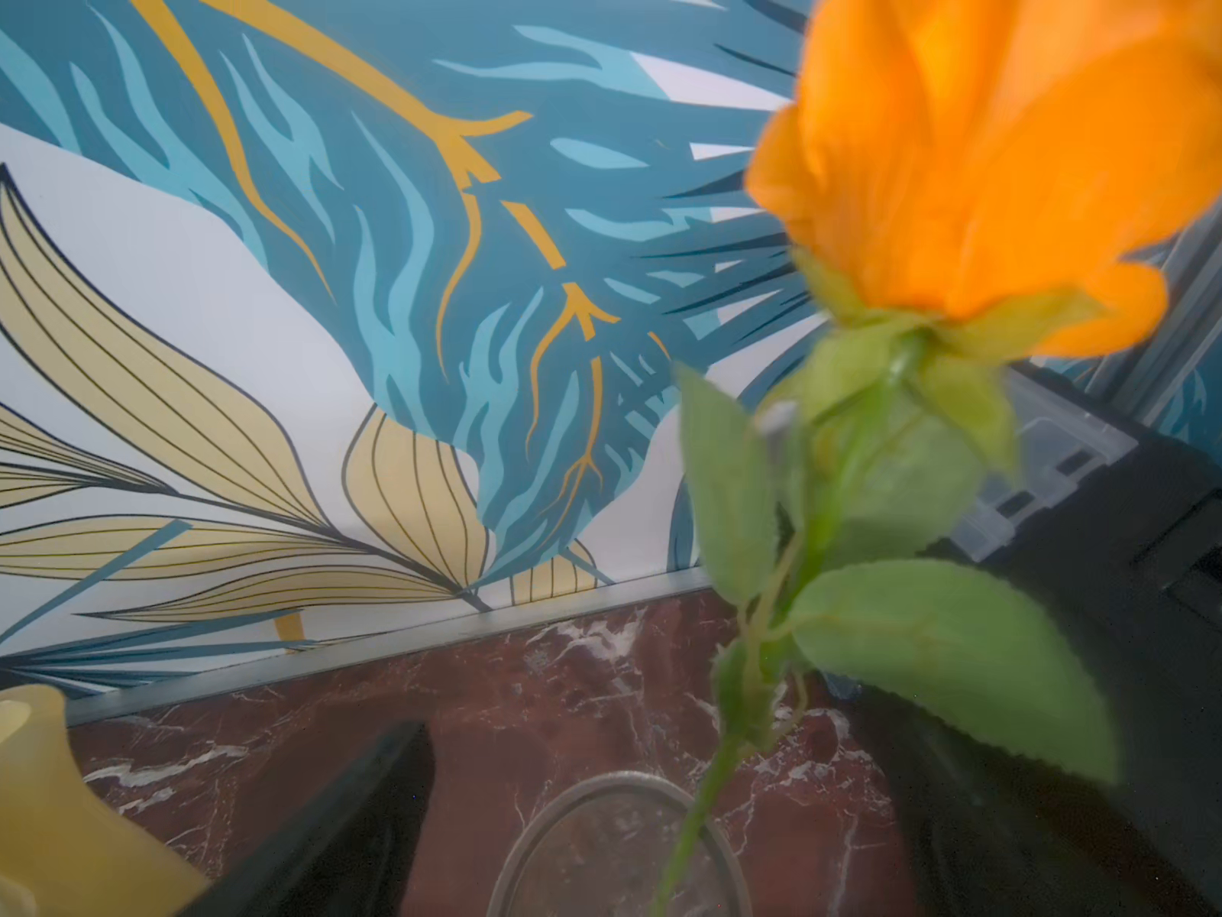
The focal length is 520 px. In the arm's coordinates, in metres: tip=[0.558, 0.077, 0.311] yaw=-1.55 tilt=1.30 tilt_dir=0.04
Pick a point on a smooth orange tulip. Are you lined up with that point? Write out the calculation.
Smooth orange tulip: pixel (992, 144)
Spot straight below the gripper: (682, 873)
Gap right in the picture: about 0.053 m
Gap up in the picture: about 0.045 m
Picture right, in the arm's axes = (cos(yaw), sin(yaw)) = (cos(-1.55), sin(-1.55)) = (0.021, -1.000)
Picture up, in the arm's axes = (-sin(yaw), cos(yaw)) = (1.000, 0.021)
Move = gap right * picture right + gap up * picture up = 0.053 * (0.021, -1.000) + 0.045 * (1.000, 0.021) = (0.046, -0.052) m
New position = tip + move = (0.558, 0.077) + (0.046, -0.052) = (0.604, 0.025) m
Distance to move = sqrt(0.046^2 + (-0.052)^2) = 0.069 m
Lined up (within 0.02 m)? 0.069 >= 0.02, so no
